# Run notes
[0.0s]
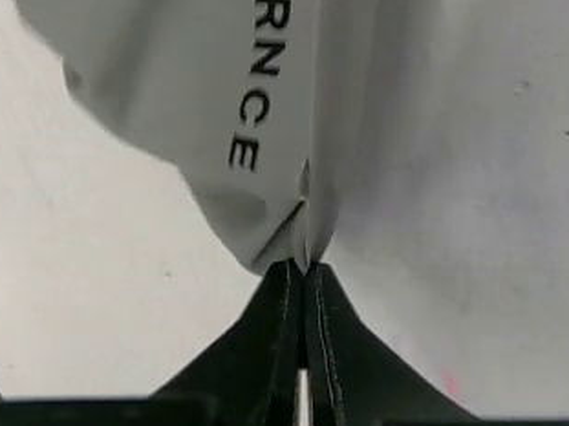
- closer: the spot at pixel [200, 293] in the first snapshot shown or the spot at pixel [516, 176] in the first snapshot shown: The spot at pixel [516, 176] in the first snapshot shown.
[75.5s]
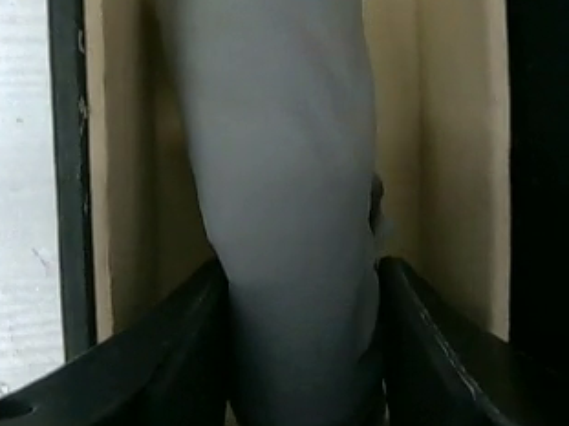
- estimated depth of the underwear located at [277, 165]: 12 centimeters.
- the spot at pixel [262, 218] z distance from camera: 12 centimeters.
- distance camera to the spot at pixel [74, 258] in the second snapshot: 11 centimeters.
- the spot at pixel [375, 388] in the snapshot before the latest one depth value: 8 centimeters.
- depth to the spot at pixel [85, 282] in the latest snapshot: 12 centimeters.
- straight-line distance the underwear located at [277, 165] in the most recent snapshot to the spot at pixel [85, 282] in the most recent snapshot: 4 centimeters.
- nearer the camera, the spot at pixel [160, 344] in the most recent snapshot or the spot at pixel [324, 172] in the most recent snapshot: The spot at pixel [160, 344] in the most recent snapshot.
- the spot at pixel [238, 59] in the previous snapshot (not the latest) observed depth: 14 centimeters.
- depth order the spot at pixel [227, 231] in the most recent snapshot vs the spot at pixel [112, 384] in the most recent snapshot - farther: The spot at pixel [227, 231] in the most recent snapshot.
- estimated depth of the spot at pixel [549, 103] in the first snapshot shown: 14 centimeters.
